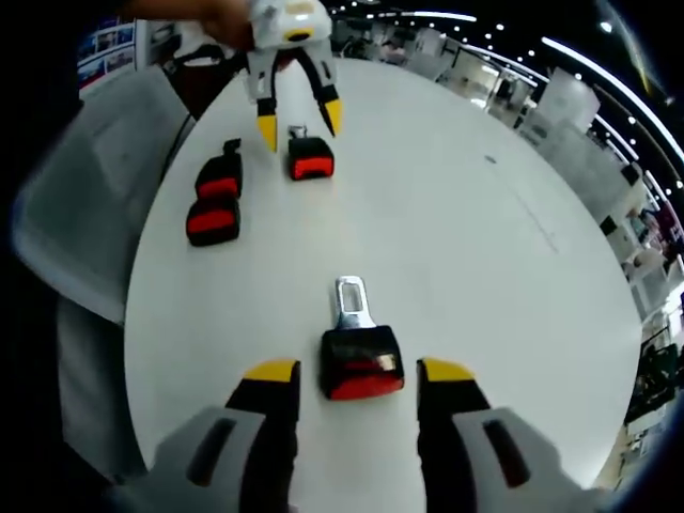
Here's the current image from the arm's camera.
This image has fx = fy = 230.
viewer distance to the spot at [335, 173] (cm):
26.1
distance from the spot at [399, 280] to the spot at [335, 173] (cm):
15.4
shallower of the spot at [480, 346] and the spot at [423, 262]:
spot at [480, 346]
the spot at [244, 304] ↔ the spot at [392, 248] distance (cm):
14.0
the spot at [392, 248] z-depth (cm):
21.0
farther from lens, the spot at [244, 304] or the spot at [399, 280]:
spot at [399, 280]
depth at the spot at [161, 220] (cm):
19.1
